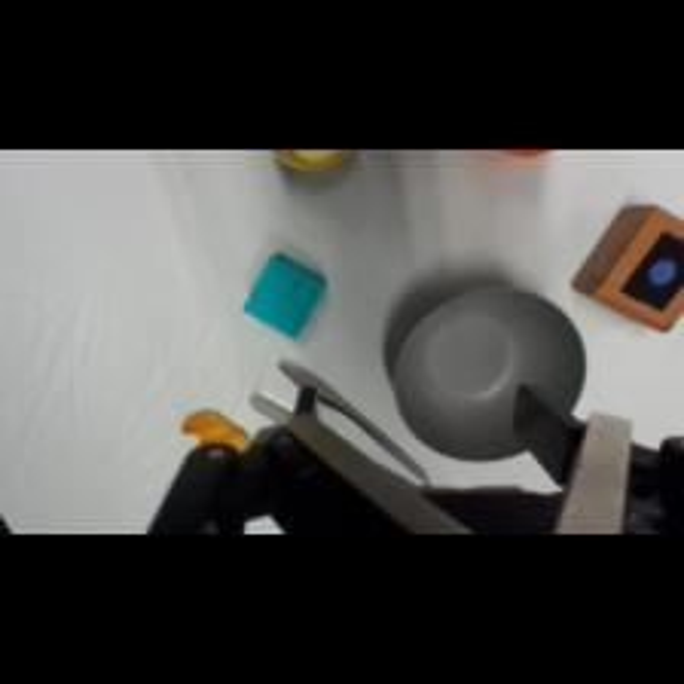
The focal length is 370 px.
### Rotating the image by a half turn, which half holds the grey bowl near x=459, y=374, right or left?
Left

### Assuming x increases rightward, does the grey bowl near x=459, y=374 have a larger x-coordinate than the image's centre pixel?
Yes

